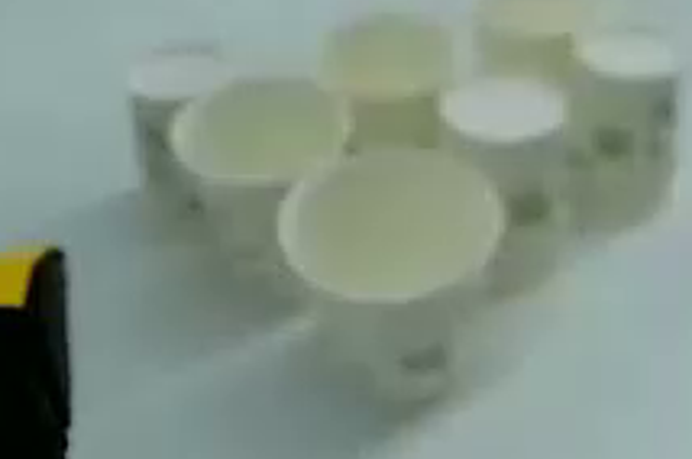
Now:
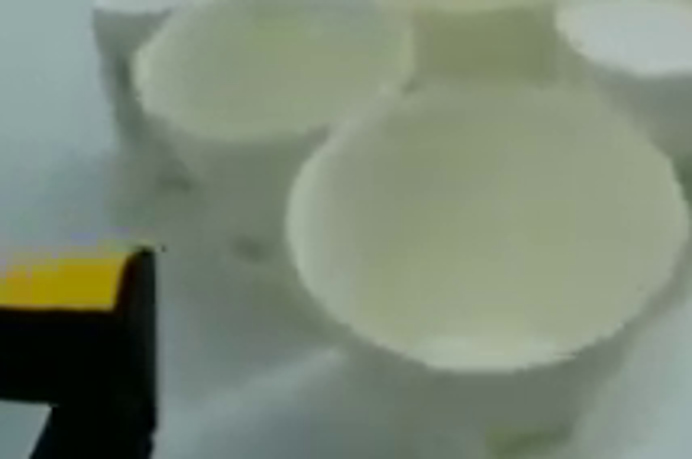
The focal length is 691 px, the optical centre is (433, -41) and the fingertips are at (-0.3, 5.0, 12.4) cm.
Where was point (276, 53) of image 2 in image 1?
[258, 123]
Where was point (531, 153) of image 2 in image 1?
[419, 190]
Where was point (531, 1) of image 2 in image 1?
[428, 89]
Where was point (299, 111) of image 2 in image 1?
[273, 166]
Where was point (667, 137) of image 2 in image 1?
[509, 181]
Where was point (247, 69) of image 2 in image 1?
[241, 137]
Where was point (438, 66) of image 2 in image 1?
[367, 134]
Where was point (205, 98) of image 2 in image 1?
[213, 153]
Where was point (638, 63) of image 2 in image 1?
[491, 132]
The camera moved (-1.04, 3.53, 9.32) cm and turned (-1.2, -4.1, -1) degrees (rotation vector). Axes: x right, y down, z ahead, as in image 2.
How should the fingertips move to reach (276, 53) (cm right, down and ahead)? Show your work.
In image 1: (258, 123)
Lens distortion: too large to triangulate
Depth by eye ≈ 17.6 cm
Right of the camera = (x − centre x) × depth / focal length = (276 − 433) × 17.6 / 691 = -4.0 cm
Down from the camera = (y − centre y) × depth / focal length = (53 − (-41)) × 17.6 / 691 = 2.4 cm
From the fingertips = (right, down, depth) − fingertips = (-4.0, 2.4, 17.6) − (-0.3, 5.0, 12.4) = (-3.7, -2.6, 5.2) cm
If I closed now, would that point be between the fingertips? no
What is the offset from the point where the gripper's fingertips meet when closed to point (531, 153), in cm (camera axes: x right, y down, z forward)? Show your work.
In image 1: (419, 190)
Lens distortion: too large to triangulate
Depth by eye ≈ 14.0 cm
Right of the camera ≈ 2.1 cm
Down from the camera ≈ 4.1 cm
From the fingertips = (right, down, depth) − fingertips = (2.1, 4.1, 14.0) − (-0.3, 5.0, 12.4) = (2.4, -0.9, 1.6) cm
If I closed now, would that point be between the fingertips? no
